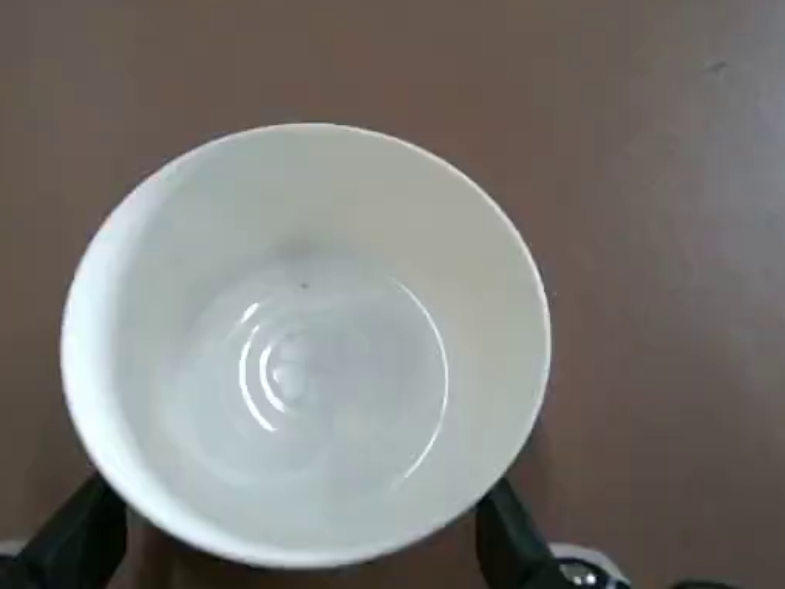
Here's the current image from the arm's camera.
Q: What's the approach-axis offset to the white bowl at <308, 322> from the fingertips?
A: 3.9 centimeters.
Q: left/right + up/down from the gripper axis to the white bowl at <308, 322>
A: 0.1 centimeters to the left, then 3.5 centimeters up.
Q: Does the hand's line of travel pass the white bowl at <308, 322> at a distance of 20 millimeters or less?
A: No.
